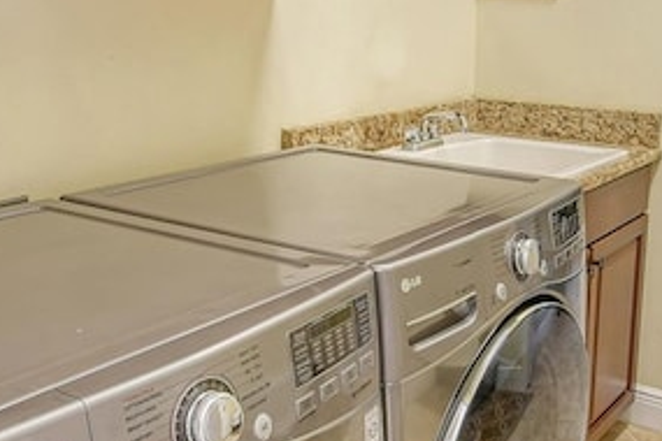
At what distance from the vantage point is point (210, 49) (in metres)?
1.93

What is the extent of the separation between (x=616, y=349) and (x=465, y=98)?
3.12ft

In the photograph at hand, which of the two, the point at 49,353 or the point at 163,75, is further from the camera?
the point at 163,75

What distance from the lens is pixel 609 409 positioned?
2.57 m

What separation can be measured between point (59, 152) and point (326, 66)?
84 centimetres

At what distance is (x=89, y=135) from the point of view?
67.4 inches

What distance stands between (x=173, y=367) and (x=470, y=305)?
57 cm

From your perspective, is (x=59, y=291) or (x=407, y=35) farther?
(x=407, y=35)

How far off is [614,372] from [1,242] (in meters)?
1.91

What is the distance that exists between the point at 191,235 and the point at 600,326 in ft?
4.96

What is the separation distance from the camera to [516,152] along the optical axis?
2.68 metres

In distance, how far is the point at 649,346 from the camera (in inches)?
108

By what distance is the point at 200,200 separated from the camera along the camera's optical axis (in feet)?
4.94

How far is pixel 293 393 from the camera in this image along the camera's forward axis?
974 millimetres

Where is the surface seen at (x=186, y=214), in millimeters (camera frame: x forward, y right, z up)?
(1408, -226, 10)

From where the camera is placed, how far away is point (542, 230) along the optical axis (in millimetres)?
1496

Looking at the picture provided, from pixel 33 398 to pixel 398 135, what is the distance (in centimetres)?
186

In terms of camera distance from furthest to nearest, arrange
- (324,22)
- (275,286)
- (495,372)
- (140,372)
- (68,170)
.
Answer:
(324,22) → (68,170) → (495,372) → (275,286) → (140,372)

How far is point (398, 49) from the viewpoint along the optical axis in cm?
256

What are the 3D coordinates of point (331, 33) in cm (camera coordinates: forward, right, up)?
(228, 0, 49)

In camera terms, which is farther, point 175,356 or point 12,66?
point 12,66

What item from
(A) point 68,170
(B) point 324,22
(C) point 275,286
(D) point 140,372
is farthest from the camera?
(B) point 324,22

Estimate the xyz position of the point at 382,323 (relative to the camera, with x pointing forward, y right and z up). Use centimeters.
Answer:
(114, 7, -13)
